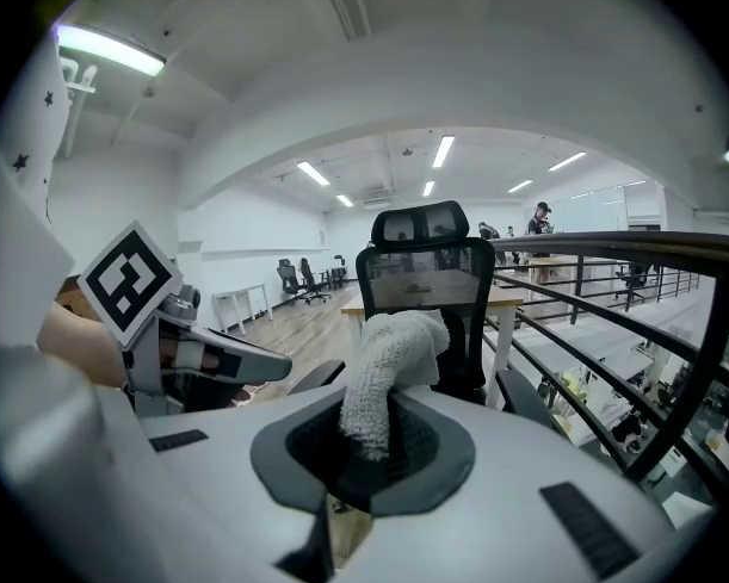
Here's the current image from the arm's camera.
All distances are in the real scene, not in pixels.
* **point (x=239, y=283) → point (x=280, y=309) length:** 1.2 m
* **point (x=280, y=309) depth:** 4.0 m
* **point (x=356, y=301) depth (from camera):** 0.9 m
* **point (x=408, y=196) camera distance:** 5.1 m
